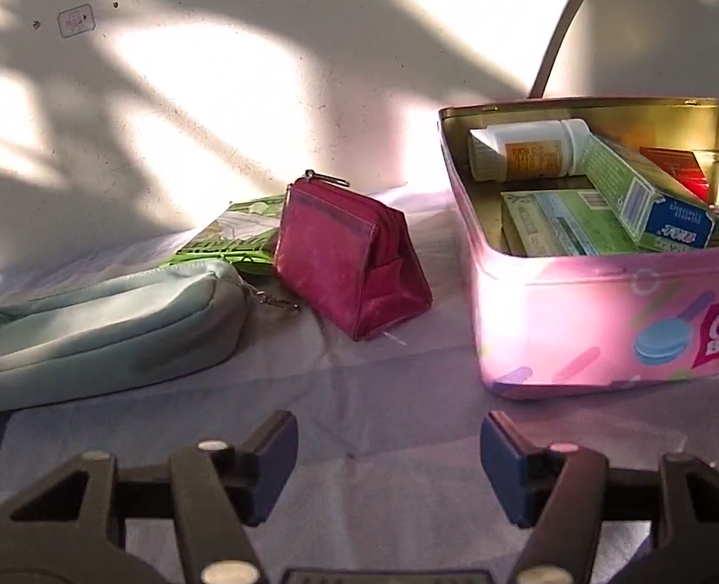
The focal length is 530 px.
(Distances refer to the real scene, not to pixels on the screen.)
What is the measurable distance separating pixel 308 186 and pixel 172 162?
0.680ft

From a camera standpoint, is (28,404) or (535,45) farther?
(535,45)

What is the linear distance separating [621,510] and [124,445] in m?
0.23

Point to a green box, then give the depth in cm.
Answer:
(557,226), 30.7 cm

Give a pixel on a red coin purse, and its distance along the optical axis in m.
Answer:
[343,262], 0.281 m

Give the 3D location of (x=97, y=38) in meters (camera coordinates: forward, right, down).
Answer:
(0.384, -0.229, -0.218)

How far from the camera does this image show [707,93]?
474mm

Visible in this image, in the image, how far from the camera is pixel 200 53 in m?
0.41

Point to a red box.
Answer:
[675,169]

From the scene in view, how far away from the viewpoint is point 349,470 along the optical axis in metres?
0.21

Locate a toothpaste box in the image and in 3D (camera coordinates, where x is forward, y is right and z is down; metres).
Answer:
(643, 190), at (0.253, 0.151, -0.055)

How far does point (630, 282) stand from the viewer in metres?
0.19

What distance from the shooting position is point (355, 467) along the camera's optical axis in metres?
0.22

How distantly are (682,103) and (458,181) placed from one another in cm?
32.6

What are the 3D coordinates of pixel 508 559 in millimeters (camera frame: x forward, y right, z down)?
(168, 52, 95)

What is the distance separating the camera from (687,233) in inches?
9.31

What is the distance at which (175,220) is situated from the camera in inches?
19.11

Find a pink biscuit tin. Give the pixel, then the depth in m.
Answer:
(586,312), 0.203 m

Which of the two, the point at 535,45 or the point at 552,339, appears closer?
the point at 552,339

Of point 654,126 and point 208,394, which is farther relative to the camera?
point 654,126

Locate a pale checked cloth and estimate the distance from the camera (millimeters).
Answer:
(386,383), 258 millimeters

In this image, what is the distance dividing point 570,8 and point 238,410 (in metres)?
0.44

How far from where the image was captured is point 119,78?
407 millimetres
